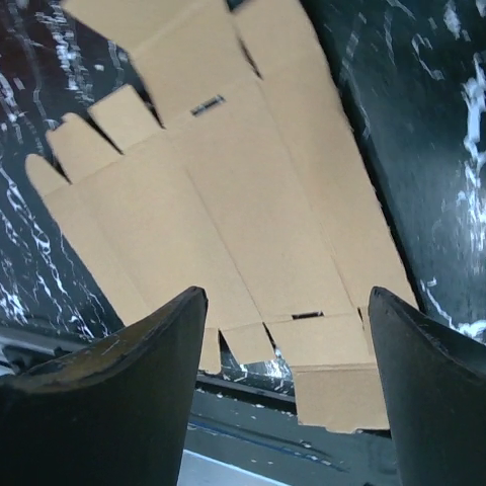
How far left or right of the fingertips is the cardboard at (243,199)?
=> left 3.5 centimeters
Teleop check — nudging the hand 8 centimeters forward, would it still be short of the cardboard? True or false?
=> true
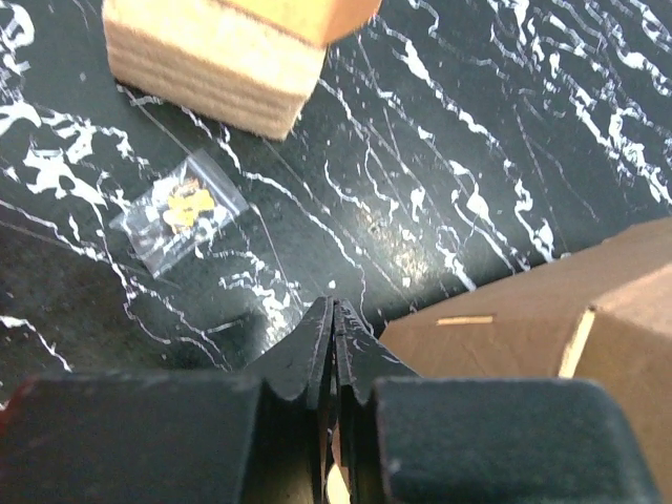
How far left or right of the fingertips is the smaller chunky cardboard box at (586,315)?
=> right 6.6 centimeters
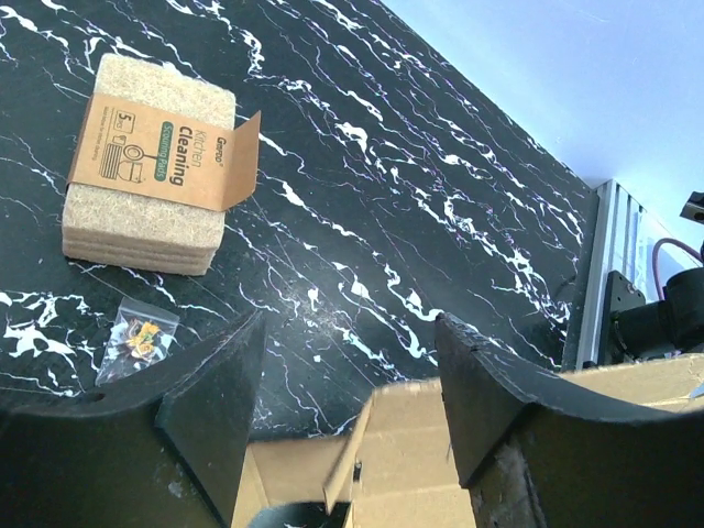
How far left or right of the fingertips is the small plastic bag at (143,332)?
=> left 14.4 centimeters
